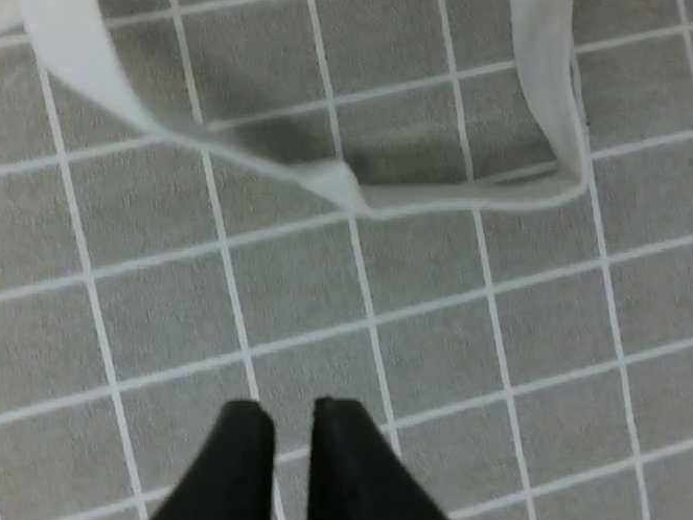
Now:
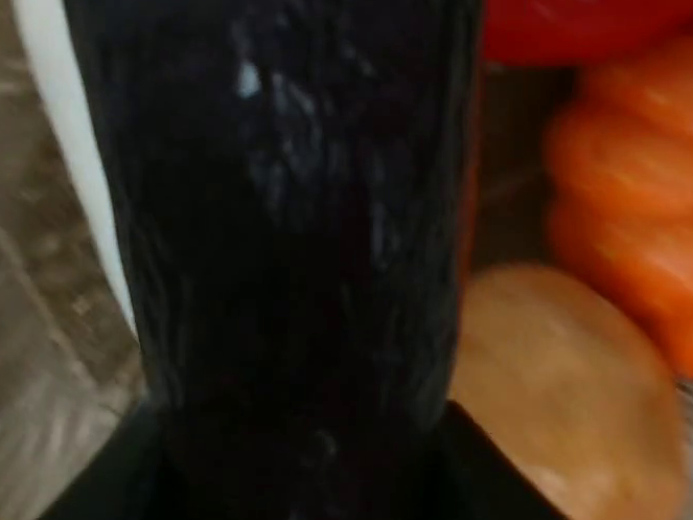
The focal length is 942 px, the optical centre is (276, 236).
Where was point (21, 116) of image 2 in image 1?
out of view
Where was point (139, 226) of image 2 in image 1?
moved
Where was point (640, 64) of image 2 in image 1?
out of view
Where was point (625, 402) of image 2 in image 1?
out of view
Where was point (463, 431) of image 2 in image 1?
on the gripper
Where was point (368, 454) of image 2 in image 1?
moved
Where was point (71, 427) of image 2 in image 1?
out of view
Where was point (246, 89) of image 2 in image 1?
out of view
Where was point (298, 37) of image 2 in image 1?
out of view
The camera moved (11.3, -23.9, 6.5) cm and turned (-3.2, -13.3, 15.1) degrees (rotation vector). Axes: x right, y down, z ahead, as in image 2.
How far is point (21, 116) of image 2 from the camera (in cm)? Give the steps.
Match in image 1: out of view, so can't triangulate
Depth by eye ≈ 21.5 cm
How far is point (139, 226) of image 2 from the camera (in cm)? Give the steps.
Match in image 1: it moved, so can't triangulate
Depth by eye ≈ 8.4 cm
